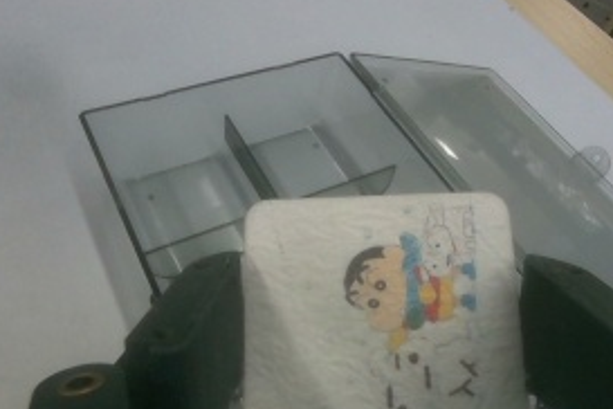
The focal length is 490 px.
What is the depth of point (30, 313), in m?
0.195
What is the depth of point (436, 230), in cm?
9.2
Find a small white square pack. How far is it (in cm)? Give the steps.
Location: (385, 376)
Edge pixels: (245, 340), (519, 330)
Size in pixels = √((519 - 245)² + (340 - 330)²) = 274 px
True size ≈ 5.0 cm
Distance from the camera = focal length · true size / size in pixels = 490 · 5.0 / 274 = 8.9 cm
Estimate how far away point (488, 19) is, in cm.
36.3
